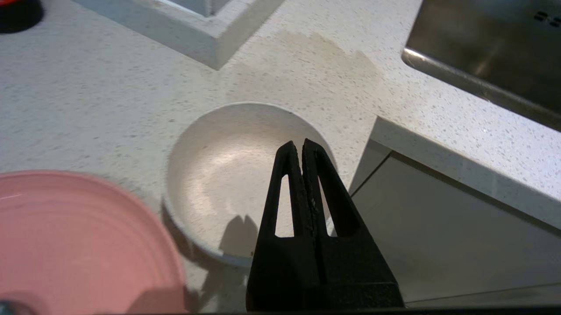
Q1. Which would the camera see as farther away: the spot at <248, 117> or the spot at <346, 174>?
A1. spot at <346, 174>

Q2. Which would the camera see as farther away: the spot at <123, 112> or the spot at <264, 71>?
A2. spot at <264, 71>

Q3. Which would the camera see as farther away: the spot at <467, 272> or the spot at <60, 175>?
A3. spot at <467, 272>

Q4. How far back from the lens is the spot at <448, 242>? (Unit: inches) Round it.
A4. 19

Q5. Please determine how far apart the spot at <123, 112> and the spot at <448, 242> are. (Unit: inches) Round it.
A5. 20

Q6. Distance from the spot at <264, 71> to the spot at <346, 174>? (Unit: inches) Round it.
A6. 6

Q7. What is the direct line distance between the spot at <60, 175> and the spot at <467, 272>? (Unit: inches) Round it.
A7. 25

